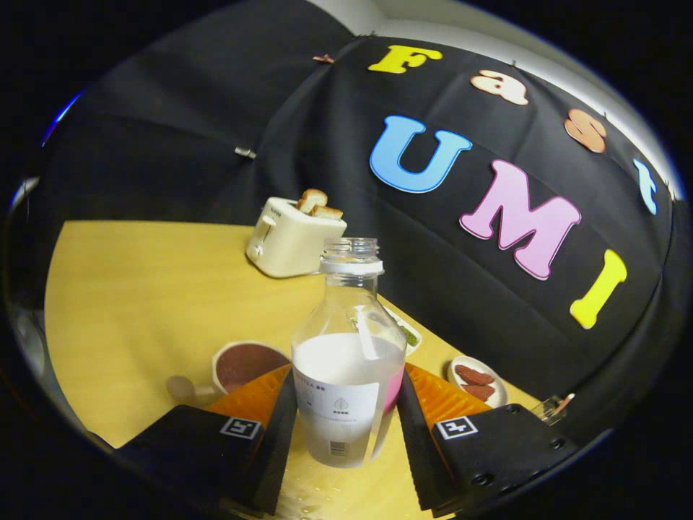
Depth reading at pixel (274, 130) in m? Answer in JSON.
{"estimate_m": 0.917}
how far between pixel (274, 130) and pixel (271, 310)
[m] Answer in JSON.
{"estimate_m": 0.969}
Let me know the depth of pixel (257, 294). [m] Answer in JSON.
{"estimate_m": 0.438}
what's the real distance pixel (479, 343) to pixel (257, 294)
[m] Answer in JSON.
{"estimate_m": 0.681}
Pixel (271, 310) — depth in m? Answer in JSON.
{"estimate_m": 0.413}
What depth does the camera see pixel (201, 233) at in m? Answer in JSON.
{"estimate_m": 0.590}
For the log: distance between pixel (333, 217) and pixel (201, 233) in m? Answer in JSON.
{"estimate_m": 0.386}
